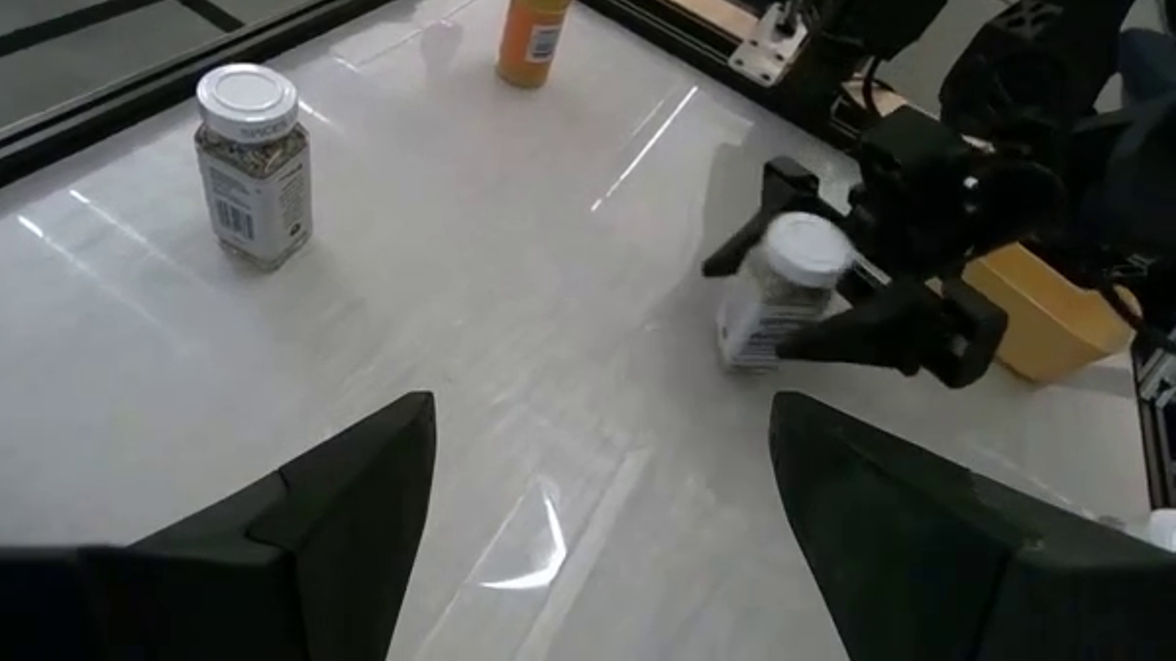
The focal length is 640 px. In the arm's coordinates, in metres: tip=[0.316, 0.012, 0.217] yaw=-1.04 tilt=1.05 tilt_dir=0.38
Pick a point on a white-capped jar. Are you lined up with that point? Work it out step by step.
White-capped jar: at (254, 134)
Spot straight below the gripper: below the image
Offset right in the image ≈ -0.127 m
Offset up in the image ≈ 0.200 m
Image right, in the arm's axes = (cos(yaw), sin(yaw)) = (cos(-1.04), sin(-1.04)) = (0.506, -0.862)
Image up, in the arm's axes = (-sin(yaw), cos(yaw)) = (0.862, 0.506)
Move = offset right · image right + offset up · image up = -0.127 · (0.506, -0.862) + 0.200 · (0.862, 0.506) = (0.108, 0.211) m
Goal = tip + move = (0.316, 0.012) + (0.108, 0.211) = (0.424, 0.223) m
Distance to move = √(0.108² + 0.211²) = 0.237 m
Lined up (within 0.02 m)? 0.237 ≥ 0.02, so no
